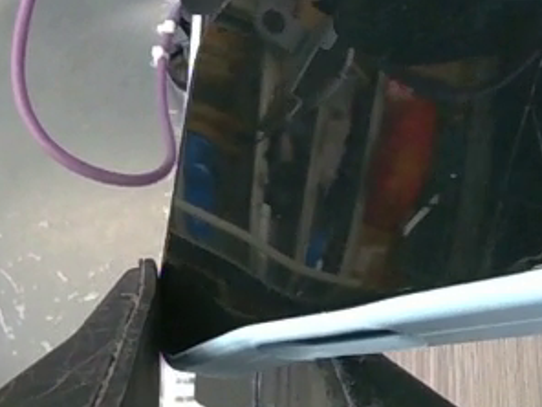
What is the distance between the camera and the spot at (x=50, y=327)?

55.3 centimetres

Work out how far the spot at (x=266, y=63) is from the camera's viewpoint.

13.4 centimetres

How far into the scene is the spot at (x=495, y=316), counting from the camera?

8.1 centimetres

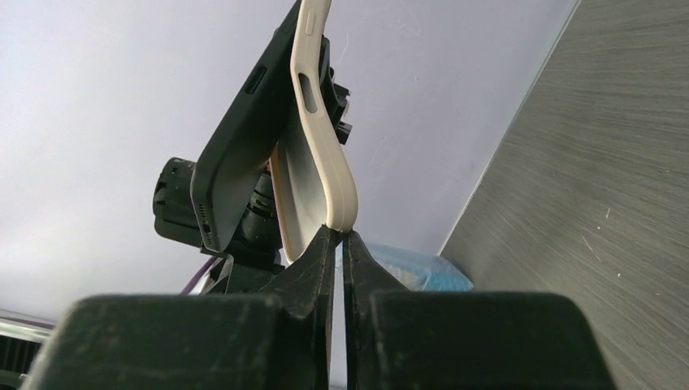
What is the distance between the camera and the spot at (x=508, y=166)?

55.0 centimetres

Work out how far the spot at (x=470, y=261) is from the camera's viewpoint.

55.8 centimetres

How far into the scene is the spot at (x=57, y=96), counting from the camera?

56.3 centimetres

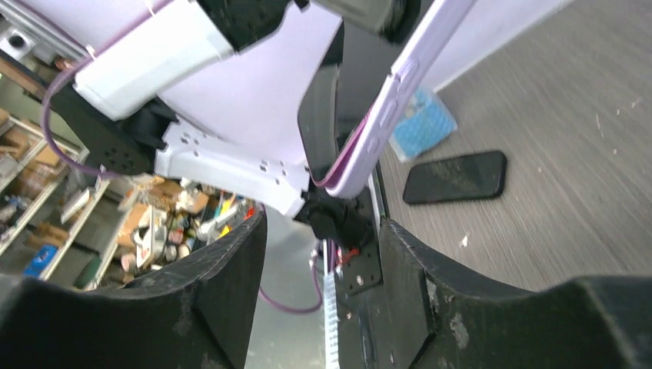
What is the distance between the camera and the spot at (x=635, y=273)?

29.8 centimetres

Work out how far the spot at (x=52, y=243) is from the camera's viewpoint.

311.8 centimetres

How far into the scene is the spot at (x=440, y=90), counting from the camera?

63.4 centimetres

